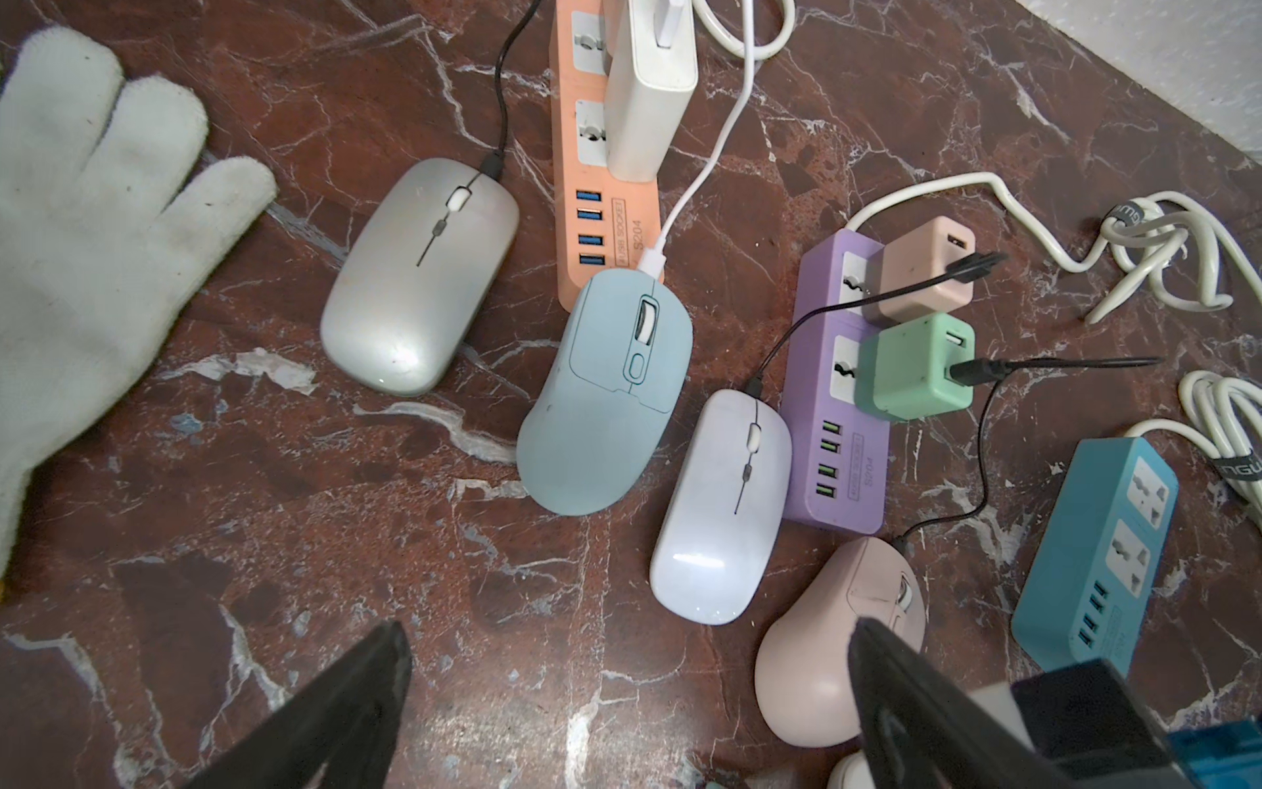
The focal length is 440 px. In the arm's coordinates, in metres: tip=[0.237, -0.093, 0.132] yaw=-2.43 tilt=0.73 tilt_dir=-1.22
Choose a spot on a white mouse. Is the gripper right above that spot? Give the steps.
White mouse: at (725, 511)
Where the gripper would land: (550, 560)
Offset right in the picture ~ 0.079 m
Offset up in the picture ~ 0.020 m
Picture right, in the arm's axes = (cos(yaw), sin(yaw)) = (cos(-2.43), sin(-2.43)) = (-0.757, -0.653)
Picture up, in the arm's axes = (-sin(yaw), cos(yaw)) = (0.653, -0.757)
Move = offset right * picture right + offset up * picture up = 0.079 * (-0.757, -0.653) + 0.020 * (0.653, -0.757) = (-0.047, -0.067) m
Goal = tip + move = (0.237, -0.093) + (-0.047, -0.067) = (0.190, -0.160) m
Distance to move = sqrt((-0.047)**2 + (-0.067)**2) = 0.082 m
Lined up (within 0.02 m)? 0.082 >= 0.02, so no
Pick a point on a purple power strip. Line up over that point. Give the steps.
Purple power strip: at (839, 436)
Where the gripper would land: (550, 560)
Offset right in the picture ~ 0.145 m
Offset up in the picture ~ 0.055 m
Picture right, in the arm's axes = (cos(yaw), sin(yaw)) = (cos(-2.43), sin(-2.43)) = (-0.757, -0.653)
Picture up, in the arm's axes = (-sin(yaw), cos(yaw)) = (0.653, -0.757)
Move = offset right * picture right + offset up * picture up = 0.145 * (-0.757, -0.653) + 0.055 * (0.653, -0.757) = (-0.074, -0.136) m
Goal = tip + move = (0.237, -0.093) + (-0.074, -0.136) = (0.163, -0.229) m
Distance to move = sqrt((-0.074)**2 + (-0.136)**2) = 0.155 m
Lined up before moving (within 0.02 m)? 0.155 >= 0.02, so no
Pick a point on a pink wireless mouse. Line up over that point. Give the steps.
Pink wireless mouse: at (865, 582)
Where the gripper would land: (550, 560)
Offset right in the picture ~ 0.156 m
Offset up in the picture ~ -0.014 m
Picture right, in the arm's axes = (cos(yaw), sin(yaw)) = (cos(-2.43), sin(-2.43)) = (-0.757, -0.653)
Picture up, in the arm's axes = (-sin(yaw), cos(yaw)) = (0.653, -0.757)
Move = offset right * picture right + offset up * picture up = 0.156 * (-0.757, -0.653) + (-0.014) * (0.653, -0.757) = (-0.127, -0.091) m
Goal = tip + move = (0.237, -0.093) + (-0.127, -0.091) = (0.110, -0.184) m
Distance to move = sqrt((-0.127)**2 + (-0.091)**2) = 0.156 m
Lined up before moving (within 0.02 m)? 0.156 >= 0.02, so no
